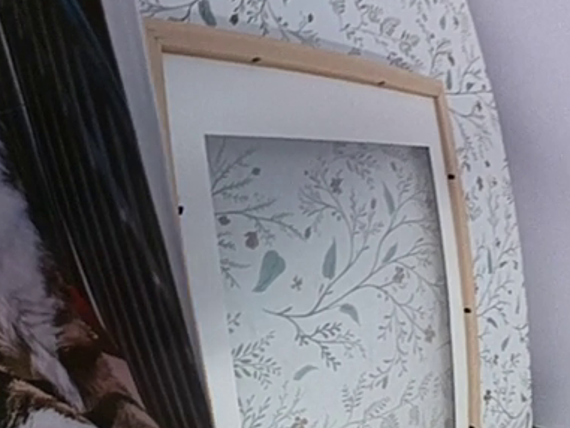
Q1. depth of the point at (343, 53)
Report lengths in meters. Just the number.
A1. 0.39

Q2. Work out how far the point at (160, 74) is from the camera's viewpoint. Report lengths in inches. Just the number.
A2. 11

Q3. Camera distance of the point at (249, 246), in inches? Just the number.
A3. 13

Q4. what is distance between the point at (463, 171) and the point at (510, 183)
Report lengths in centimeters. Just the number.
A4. 14

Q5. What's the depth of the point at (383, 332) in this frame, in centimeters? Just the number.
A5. 42

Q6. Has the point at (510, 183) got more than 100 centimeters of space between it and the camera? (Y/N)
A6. N

